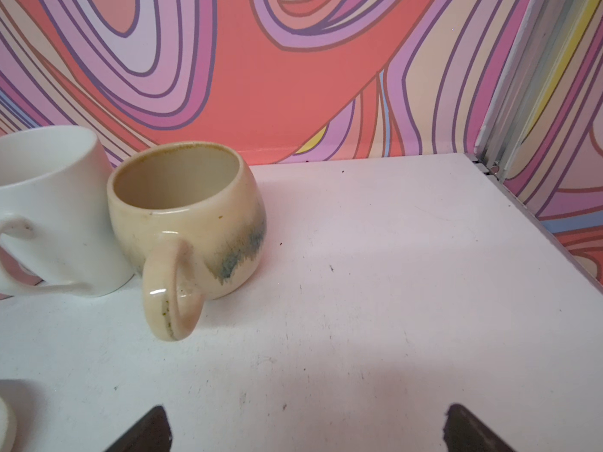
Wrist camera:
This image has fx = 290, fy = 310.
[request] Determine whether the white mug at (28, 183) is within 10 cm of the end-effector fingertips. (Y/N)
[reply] N
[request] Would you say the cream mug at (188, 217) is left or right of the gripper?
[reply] left
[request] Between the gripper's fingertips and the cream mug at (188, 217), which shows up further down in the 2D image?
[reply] the gripper's fingertips
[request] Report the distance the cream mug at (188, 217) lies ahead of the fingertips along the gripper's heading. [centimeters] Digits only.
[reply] 9.1
